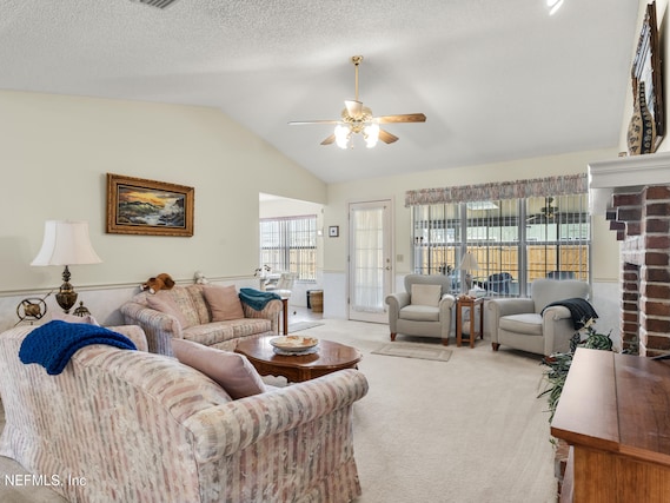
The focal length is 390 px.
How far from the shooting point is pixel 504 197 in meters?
5.35

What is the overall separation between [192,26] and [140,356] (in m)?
2.37

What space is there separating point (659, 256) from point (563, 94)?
8.97ft

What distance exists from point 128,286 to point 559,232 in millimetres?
5174

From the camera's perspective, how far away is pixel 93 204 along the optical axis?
3.92 m

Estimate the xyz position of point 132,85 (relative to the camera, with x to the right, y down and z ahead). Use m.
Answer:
(-1.90, -1.56, 3.70)

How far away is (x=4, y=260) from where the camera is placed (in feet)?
10.9

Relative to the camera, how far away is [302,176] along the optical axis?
6.48 meters

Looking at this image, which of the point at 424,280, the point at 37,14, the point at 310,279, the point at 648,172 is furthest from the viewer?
the point at 310,279

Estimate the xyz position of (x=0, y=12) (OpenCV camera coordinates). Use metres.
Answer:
(-1.95, -1.40, 2.30)

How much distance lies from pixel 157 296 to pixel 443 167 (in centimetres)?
423

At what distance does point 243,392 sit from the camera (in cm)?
155

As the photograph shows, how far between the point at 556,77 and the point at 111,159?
4.41 m

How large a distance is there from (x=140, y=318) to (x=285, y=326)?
1.99m

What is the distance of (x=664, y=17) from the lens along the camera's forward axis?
1.86 meters

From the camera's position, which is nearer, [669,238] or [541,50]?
[669,238]

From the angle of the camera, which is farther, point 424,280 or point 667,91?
point 424,280

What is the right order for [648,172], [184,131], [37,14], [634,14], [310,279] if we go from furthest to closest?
[310,279] → [184,131] → [634,14] → [37,14] → [648,172]

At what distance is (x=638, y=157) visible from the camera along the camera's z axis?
1.68 meters

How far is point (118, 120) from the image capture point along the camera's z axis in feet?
13.4

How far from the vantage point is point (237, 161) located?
534 centimetres

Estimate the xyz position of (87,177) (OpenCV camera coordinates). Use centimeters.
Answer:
(-243, -73, 387)
